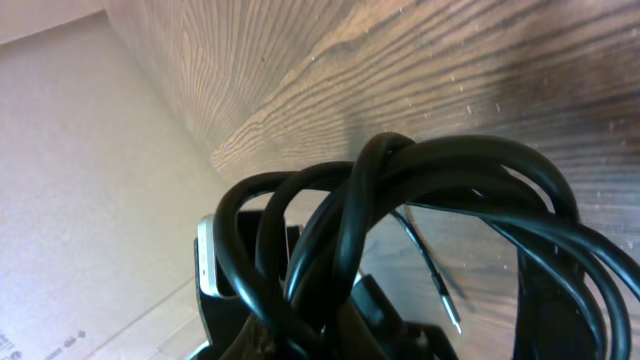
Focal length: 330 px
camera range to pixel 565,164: 12 cm.
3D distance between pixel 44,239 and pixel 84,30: 47 cm.
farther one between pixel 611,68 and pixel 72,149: Pixel 72,149.
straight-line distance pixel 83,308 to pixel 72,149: 35 cm.
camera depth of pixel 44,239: 69 cm.
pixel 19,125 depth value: 69 cm.
